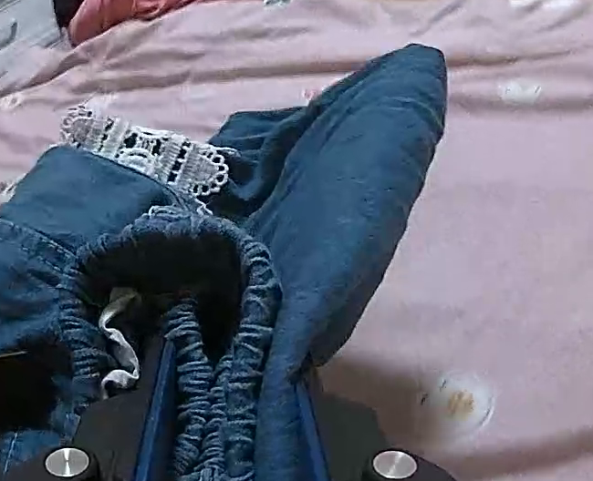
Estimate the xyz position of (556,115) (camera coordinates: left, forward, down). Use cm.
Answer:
(-18.7, 36.3, -8.6)

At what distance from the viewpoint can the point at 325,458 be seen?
0.08 meters

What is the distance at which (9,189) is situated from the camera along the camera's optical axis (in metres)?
0.48

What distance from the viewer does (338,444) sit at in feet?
0.29

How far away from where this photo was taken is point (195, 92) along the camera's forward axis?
543mm

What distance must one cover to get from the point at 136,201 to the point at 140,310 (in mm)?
49

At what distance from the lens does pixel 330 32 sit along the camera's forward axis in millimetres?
566

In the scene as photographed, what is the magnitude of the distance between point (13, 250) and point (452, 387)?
18.1 centimetres

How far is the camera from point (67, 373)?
0.460 ft

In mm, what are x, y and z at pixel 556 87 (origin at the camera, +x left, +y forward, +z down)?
(-199, 379, -112)

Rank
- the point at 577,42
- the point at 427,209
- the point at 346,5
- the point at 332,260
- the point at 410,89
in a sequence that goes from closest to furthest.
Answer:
the point at 332,260
the point at 410,89
the point at 427,209
the point at 577,42
the point at 346,5

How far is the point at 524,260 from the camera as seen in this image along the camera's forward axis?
0.28m

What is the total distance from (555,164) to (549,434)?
0.623 feet

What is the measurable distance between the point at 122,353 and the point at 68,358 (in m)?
0.02

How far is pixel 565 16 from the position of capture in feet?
1.48

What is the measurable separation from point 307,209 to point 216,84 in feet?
1.44

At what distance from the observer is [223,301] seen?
0.411ft

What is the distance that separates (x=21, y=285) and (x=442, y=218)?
0.24m

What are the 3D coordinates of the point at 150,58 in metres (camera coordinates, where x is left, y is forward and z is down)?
(0.168, 0.611, -0.212)

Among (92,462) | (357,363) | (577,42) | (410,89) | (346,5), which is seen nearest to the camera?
(92,462)

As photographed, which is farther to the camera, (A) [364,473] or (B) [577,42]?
(B) [577,42]

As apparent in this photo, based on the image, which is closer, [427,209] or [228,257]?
[228,257]

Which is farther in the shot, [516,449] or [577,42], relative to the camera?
[577,42]
